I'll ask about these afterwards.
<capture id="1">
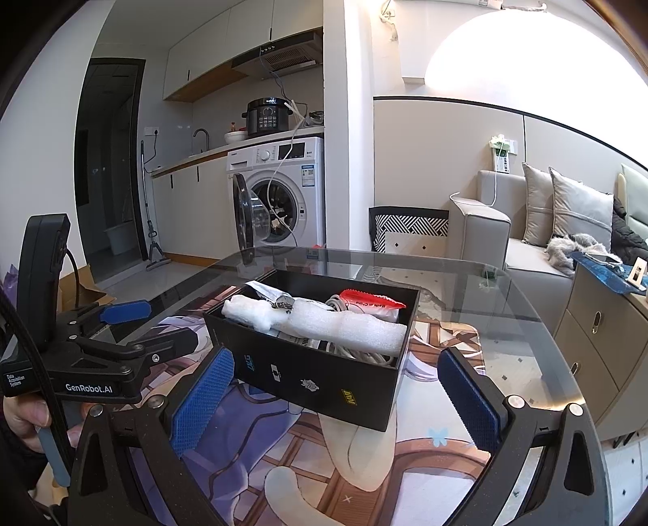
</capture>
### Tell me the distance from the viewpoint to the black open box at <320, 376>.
6.7 in.

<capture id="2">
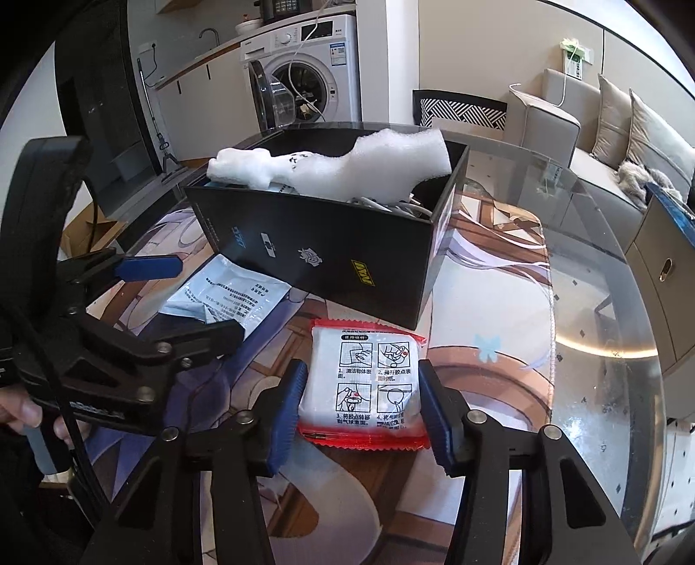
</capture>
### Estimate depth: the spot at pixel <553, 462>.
1.9 in.

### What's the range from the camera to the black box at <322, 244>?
5.2 in.

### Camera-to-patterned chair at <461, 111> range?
45.3 in.

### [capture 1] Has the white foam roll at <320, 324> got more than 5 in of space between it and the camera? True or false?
True.

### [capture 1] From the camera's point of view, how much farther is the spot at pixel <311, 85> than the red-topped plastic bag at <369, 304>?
47.2 in.

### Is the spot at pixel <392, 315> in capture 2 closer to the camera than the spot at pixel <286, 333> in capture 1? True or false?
True.

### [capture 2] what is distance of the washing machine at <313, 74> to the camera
33.0 in.

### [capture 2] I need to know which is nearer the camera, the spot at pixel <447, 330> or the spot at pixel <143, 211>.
The spot at pixel <447, 330>.

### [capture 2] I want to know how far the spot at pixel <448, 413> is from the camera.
3.1 in.

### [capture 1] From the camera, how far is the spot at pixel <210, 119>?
71.8 in.

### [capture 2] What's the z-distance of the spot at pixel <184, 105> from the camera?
48.1 in.

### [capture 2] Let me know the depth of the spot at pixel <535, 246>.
7.7 in.

